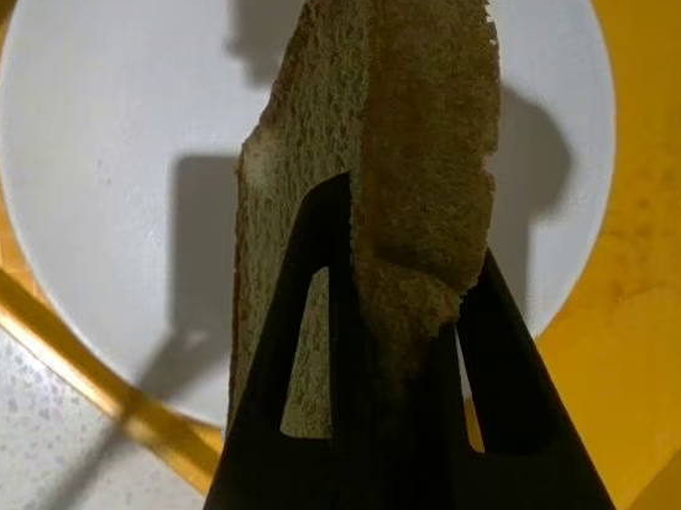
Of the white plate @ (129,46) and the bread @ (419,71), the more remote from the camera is the white plate.
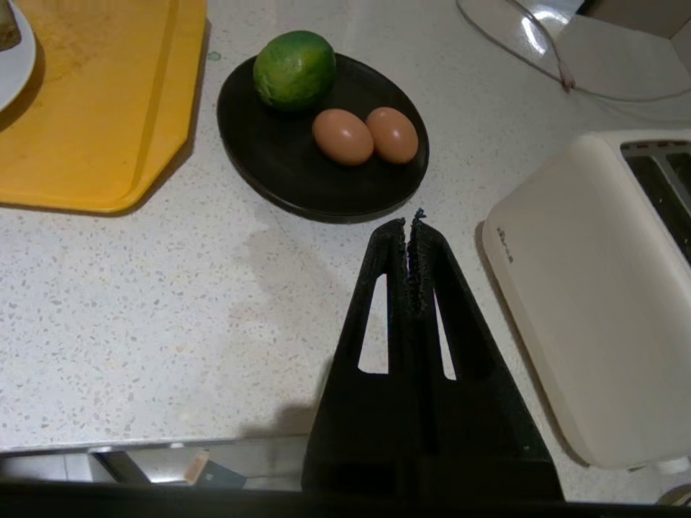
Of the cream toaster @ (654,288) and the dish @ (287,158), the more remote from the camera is the dish.
